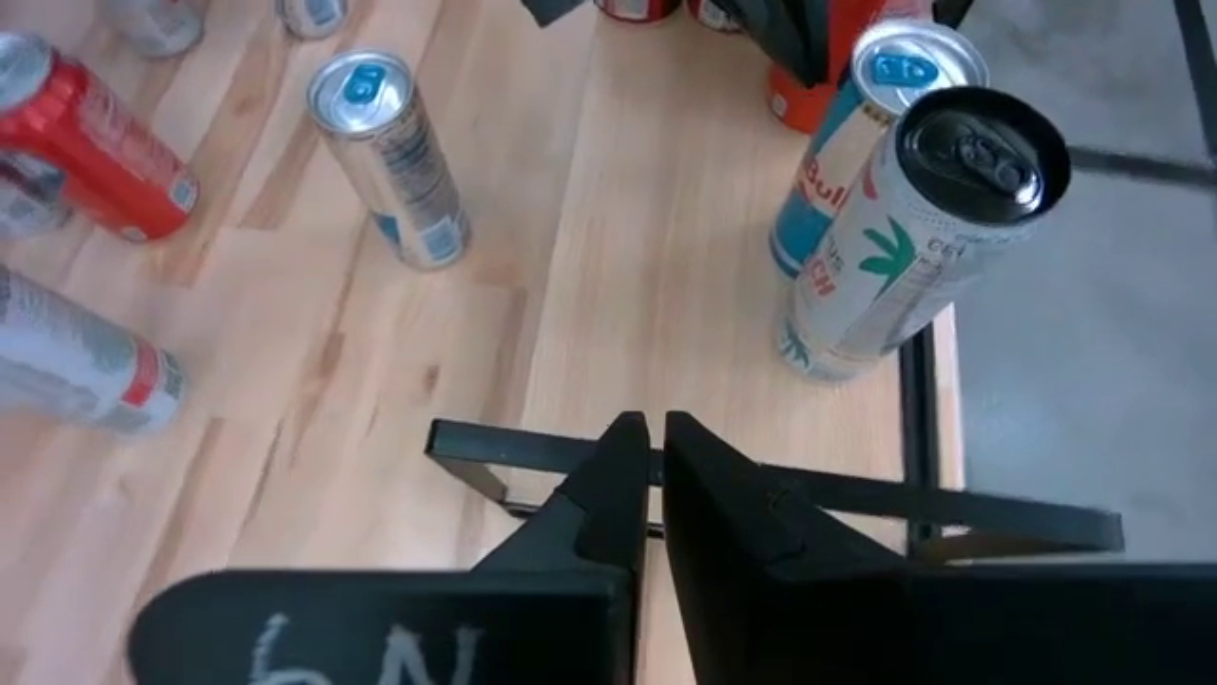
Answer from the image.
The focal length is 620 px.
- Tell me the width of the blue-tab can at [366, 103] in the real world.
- 4.9 centimeters
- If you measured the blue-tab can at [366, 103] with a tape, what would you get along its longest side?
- 13.4 centimeters
